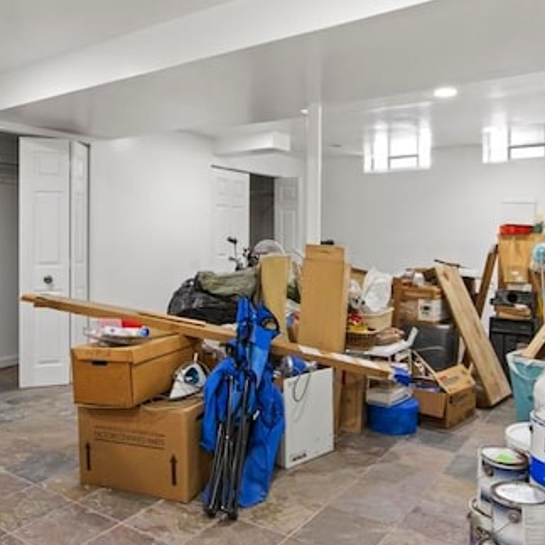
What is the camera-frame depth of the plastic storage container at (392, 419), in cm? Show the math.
Edge pixels: (366, 416), (418, 416)
Actual size across the line of sight ~ 35.2 cm
Size in the image = 418 - 366 = 52 px
Focal length ~ 530 px
Distance = focal length * actual size / size in the image = 530 * 35.2 / 52 = 358.8 cm
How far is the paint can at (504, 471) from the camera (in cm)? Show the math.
Edge pixels: (488, 445), (488, 514)
Actual size across the line of sight ~ 25.2 cm
Size in the image = 514 - 445 = 69 px
Distance = focal length * actual size / size in the image = 530 * 25.2 / 69 = 193.6 cm
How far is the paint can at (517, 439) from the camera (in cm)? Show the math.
Edge pixels: (526, 421), (526, 456)
Actual size across the line of sight ~ 13.6 cm
Size in the image = 456 - 421 = 35 px
Distance = focal length * actual size / size in the image = 530 * 13.6 / 35 = 205.9 cm
